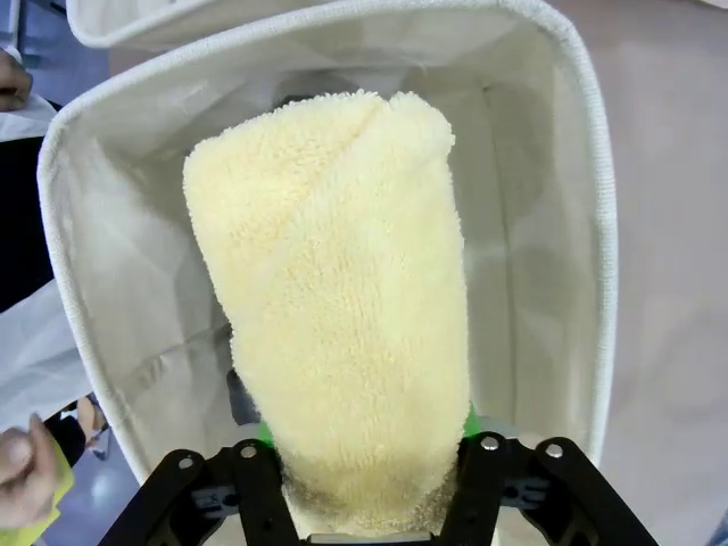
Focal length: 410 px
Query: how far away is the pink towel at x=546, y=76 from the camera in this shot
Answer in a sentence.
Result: I can't answer that: there isn't a pink towel in the photo.
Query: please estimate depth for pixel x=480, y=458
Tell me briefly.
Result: Looks like 0.097 meters.
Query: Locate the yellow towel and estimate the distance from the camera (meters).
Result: x=342, y=286, 0.092 meters
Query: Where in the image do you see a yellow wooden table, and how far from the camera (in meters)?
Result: I don't see any yellow wooden table in this image.
